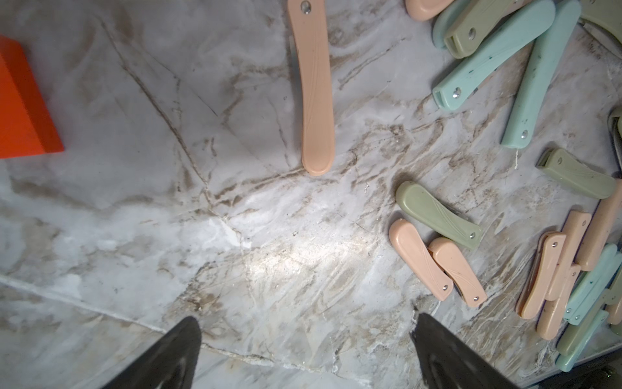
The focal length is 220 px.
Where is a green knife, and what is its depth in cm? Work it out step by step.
Location: (418, 203)
Opposite edges: (430, 227), (445, 206)
Size in the image = √((445 − 430)² + (227 − 206)²) = 26 px
True size ≈ 2.0 cm
Distance from the camera = focal length × true size ÷ size in the image = 220 × 2.0 ÷ 26 = 16.9 cm
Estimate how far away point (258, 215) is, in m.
0.16
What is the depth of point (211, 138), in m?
0.14
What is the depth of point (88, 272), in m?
0.14
